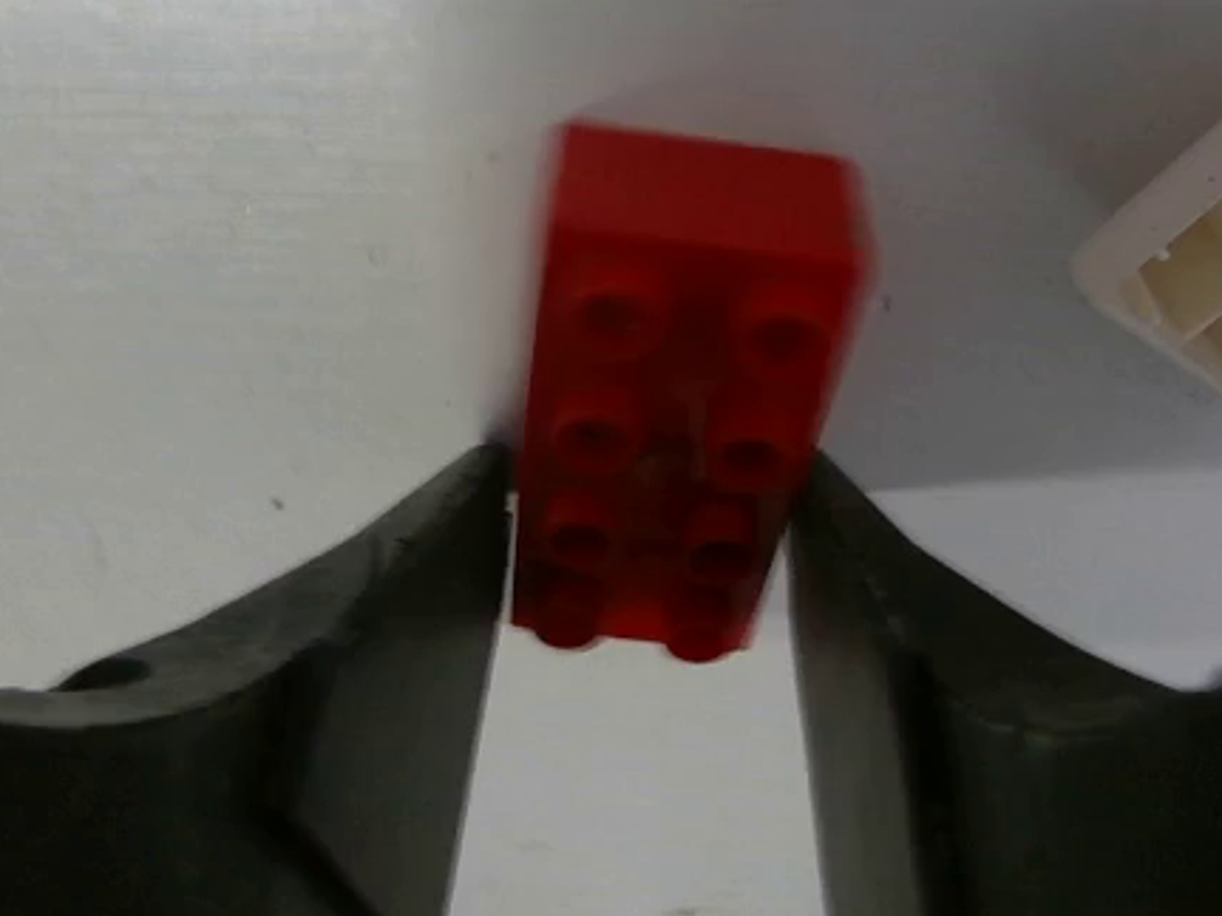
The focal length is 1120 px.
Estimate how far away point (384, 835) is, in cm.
9.5
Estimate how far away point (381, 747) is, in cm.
9.4
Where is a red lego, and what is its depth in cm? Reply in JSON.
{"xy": [707, 262], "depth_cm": 10.5}
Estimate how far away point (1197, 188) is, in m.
0.103
